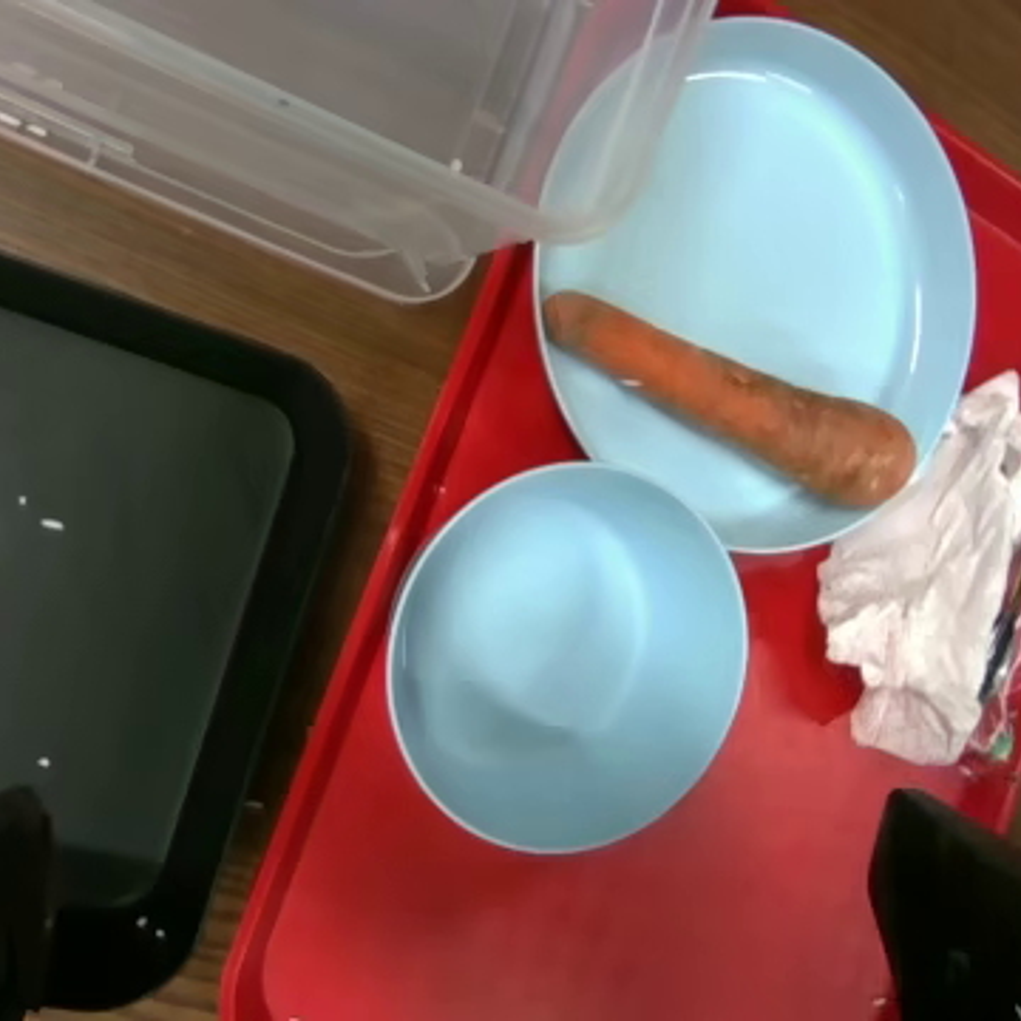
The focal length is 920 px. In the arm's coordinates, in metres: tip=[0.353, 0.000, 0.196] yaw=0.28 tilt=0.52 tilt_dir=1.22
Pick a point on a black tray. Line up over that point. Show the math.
Black tray: pixel (52, 395)
Spot straight below the gripper: (262, 591)
Error right in the picture ≈ -0.059 m
Error up in the picture ≈ 0.059 m
Picture right, in the arm's axes = (cos(yaw), sin(yaw)) = (cos(0.28), sin(0.28)) = (0.961, 0.276)
Picture up, in the arm's axes = (-sin(yaw), cos(yaw)) = (-0.276, 0.961)
Move = error right × picture right + error up × picture up = -0.059 × (0.961, 0.276) + 0.059 × (-0.276, 0.961) = (-0.073, 0.040) m
Goal = tip + move = (0.353, 0.000) + (-0.073, 0.040) = (0.280, 0.040) m
Length of the move = √((-0.073)² + 0.040²) = 0.083 m
Lined up to begin with (within 0.02 m)? 0.083 ≥ 0.02, so no
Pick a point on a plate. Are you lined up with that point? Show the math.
Plate: pixel (789, 250)
Spot straight below the gripper: (262, 591)
Error right in the picture ≈ 0.193 m
Error up in the picture ≈ 0.121 m
Picture right, in the arm's axes = (cos(yaw), sin(yaw)) = (cos(0.28), sin(0.28)) = (0.961, 0.276)
Picture up, in the arm's axes = (-sin(yaw), cos(yaw)) = (-0.276, 0.961)
Move = error right × picture right + error up × picture up = 0.193 × (0.961, 0.276) + 0.121 × (-0.276, 0.961) = (0.152, 0.170) m
Goal = tip + move = (0.353, 0.000) + (0.152, 0.170) = (0.505, 0.170) m
Length of the move = √(0.152² + 0.170²) = 0.228 m
Lined up (within 0.02 m)? 0.228 ≥ 0.02, so no
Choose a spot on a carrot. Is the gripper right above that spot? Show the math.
Carrot: pixel (832, 441)
Spot straight below the gripper: (262, 591)
Error right in the picture ≈ 0.188 m
Error up in the picture ≈ 0.049 m
Picture right, in the arm's axes = (cos(yaw), sin(yaw)) = (cos(0.28), sin(0.28)) = (0.961, 0.276)
Picture up, in the arm's axes = (-sin(yaw), cos(yaw)) = (-0.276, 0.961)
Move = error right × picture right + error up × picture up = 0.188 × (0.961, 0.276) + 0.049 × (-0.276, 0.961) = (0.167, 0.099) m
Goal = tip + move = (0.353, 0.000) + (0.167, 0.099) = (0.520, 0.099) m
Length of the move = √(0.167² + 0.099²) = 0.194 m
Lined up (within 0.02 m)? 0.194 ≥ 0.02, so no
